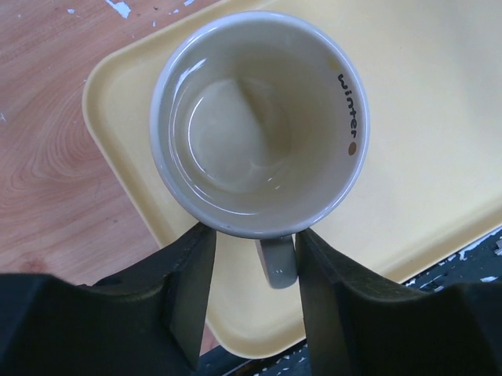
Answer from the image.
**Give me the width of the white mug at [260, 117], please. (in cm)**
Close to 8.0 cm.

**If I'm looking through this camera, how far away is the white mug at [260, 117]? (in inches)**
That's 7.0 in.

